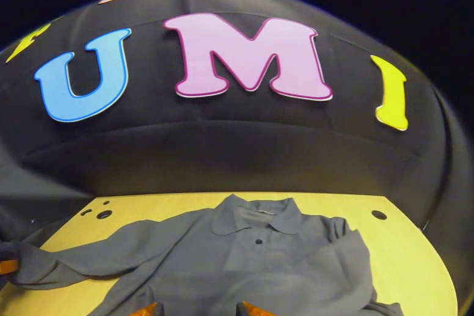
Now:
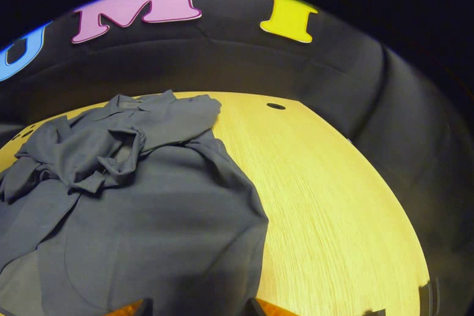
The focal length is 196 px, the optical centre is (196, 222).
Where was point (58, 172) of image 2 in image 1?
out of view
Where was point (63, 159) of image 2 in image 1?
out of view
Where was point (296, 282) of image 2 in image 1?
out of view
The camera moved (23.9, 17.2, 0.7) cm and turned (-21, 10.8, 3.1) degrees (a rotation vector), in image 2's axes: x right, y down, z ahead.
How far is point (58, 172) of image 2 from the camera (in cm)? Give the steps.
Match in image 1: out of view, so can't triangulate
Depth by eye ≈ 21.4 cm
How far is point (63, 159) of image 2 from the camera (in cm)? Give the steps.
Match in image 1: out of view, so can't triangulate
Depth by eye ≈ 21.9 cm
